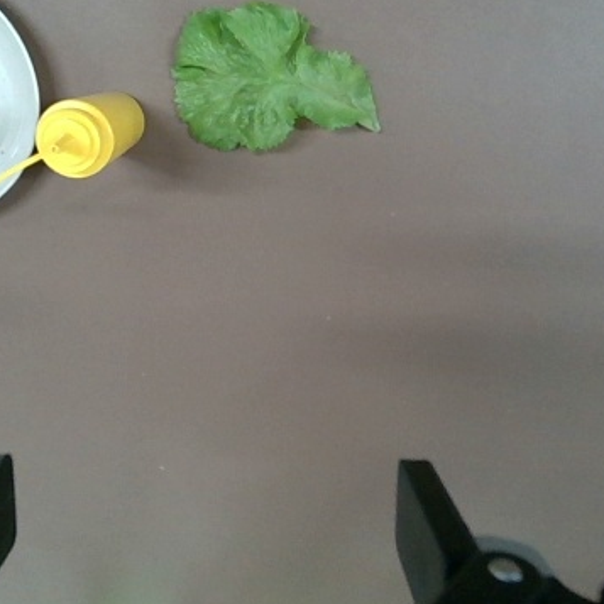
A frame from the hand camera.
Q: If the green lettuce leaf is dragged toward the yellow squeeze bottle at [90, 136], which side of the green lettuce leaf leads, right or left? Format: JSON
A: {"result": "left"}
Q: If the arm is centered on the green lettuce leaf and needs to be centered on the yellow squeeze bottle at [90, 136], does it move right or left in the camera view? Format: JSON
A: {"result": "left"}
